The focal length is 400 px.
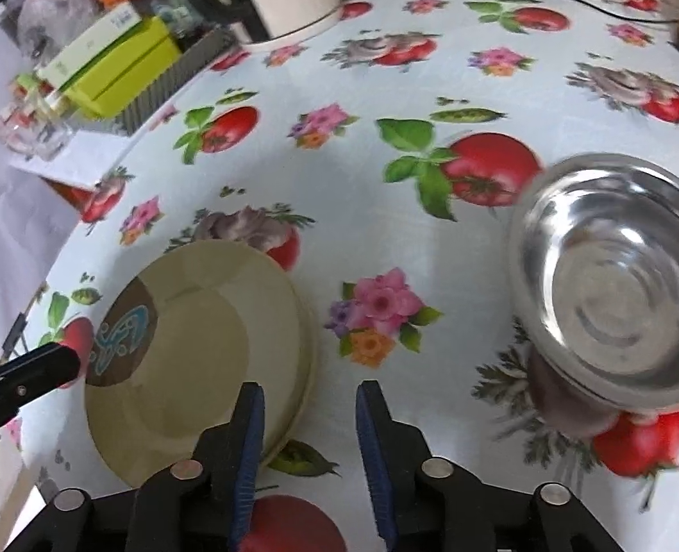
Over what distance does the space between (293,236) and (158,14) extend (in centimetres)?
57.8

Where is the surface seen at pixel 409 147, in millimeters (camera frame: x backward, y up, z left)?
(-263, 90, -50)

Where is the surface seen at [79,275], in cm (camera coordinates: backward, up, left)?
(-32.4, 0.3, 25.2)

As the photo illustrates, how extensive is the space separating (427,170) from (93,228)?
335mm

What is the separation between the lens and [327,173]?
0.899 ft

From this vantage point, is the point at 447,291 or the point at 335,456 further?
the point at 447,291

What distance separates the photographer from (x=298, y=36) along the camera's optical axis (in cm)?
40.7

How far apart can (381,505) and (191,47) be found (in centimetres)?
56.5

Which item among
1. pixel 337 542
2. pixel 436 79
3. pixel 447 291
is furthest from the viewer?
pixel 436 79

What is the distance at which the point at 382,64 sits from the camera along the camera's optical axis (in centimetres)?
33.1

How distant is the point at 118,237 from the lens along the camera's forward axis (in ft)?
1.077

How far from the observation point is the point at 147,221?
1.053 ft

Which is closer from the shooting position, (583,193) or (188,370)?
(583,193)

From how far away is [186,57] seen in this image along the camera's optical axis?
1.484ft

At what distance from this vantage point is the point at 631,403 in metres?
0.112

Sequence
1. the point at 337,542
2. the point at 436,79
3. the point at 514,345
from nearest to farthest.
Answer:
the point at 337,542 < the point at 514,345 < the point at 436,79

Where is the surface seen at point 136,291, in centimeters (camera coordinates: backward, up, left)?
(-23.1, -0.9, 13.1)

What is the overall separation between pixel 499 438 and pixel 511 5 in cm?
44.3

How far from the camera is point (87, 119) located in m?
0.491

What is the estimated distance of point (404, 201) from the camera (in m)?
0.239

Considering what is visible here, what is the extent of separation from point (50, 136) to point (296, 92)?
1.740 ft

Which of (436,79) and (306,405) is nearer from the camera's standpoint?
(306,405)

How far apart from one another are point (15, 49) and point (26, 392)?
1.087 m
